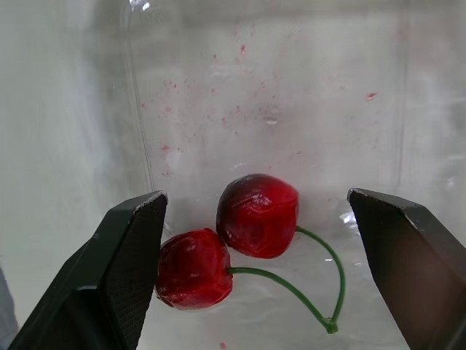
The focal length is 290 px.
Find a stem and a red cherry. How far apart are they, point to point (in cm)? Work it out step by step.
Stem: at (237, 270), depth ~ 11.4 cm
Red cherry: at (258, 204), depth ~ 9.3 cm
Offset across the image ~ 2.9 cm
Depth offset = 11.4 - 9.3 = 2.1 cm
Distance = sqrt(offset across the image**2 + depth offset**2) = sqrt(2.9**2 + 2.1**2) = 3.6 cm
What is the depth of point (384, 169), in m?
0.12
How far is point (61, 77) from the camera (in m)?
0.11
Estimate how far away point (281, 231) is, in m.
0.10
